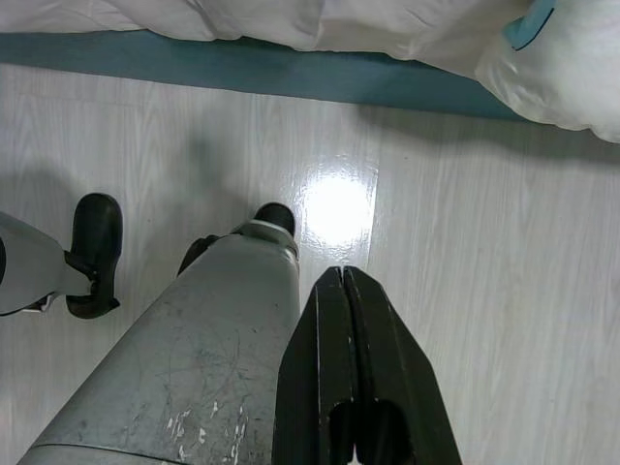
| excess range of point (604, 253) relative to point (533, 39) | 437 mm. |
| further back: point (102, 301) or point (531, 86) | Point (102, 301). |
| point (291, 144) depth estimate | 613 mm. |
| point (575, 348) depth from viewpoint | 702 mm. |
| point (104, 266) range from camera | 597 mm. |
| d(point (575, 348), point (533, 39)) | 654 mm. |
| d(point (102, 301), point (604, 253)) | 848 mm. |
